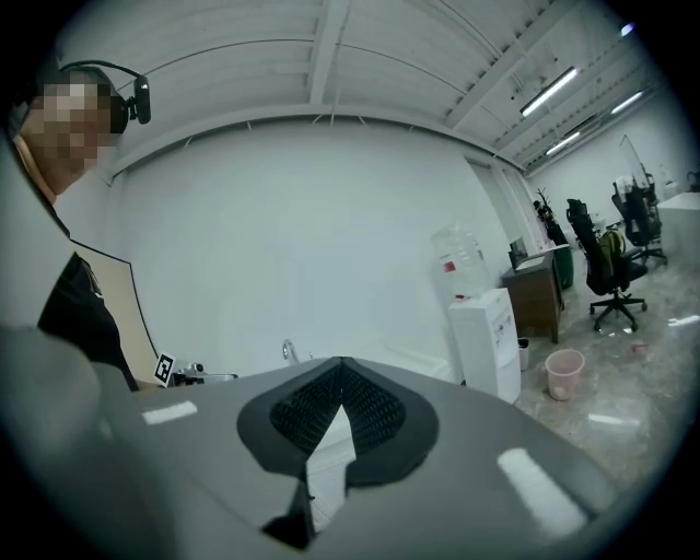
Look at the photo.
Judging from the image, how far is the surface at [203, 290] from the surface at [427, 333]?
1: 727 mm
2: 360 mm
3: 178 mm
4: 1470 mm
4

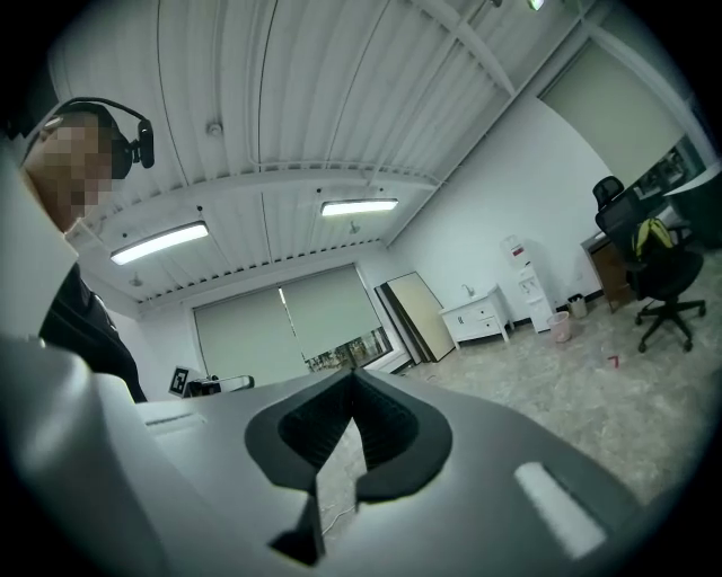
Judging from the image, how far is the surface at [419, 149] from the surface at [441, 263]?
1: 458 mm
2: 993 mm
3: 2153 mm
3

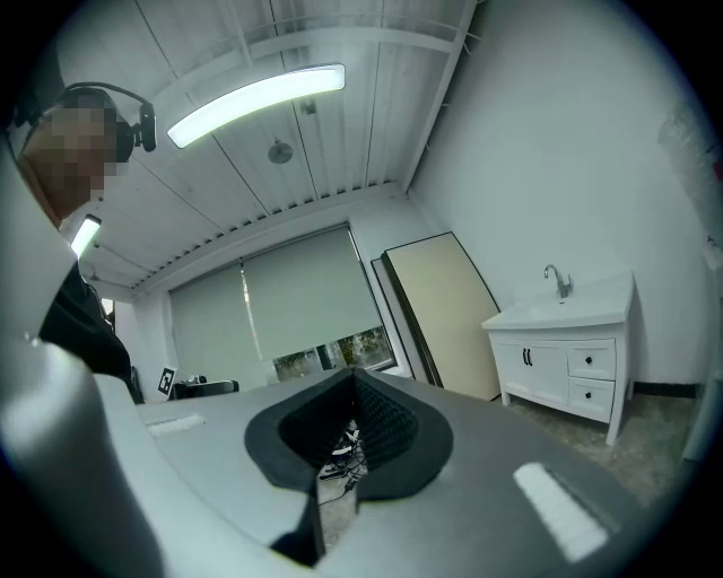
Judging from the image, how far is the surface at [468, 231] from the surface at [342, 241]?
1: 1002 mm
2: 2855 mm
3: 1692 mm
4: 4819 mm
3

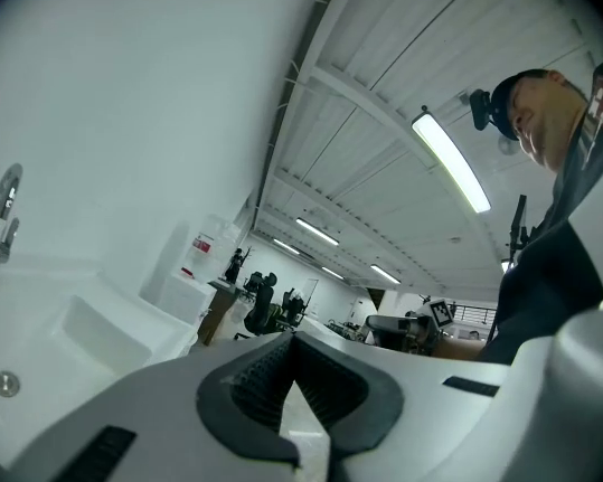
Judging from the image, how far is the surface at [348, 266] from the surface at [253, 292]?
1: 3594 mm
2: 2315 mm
1

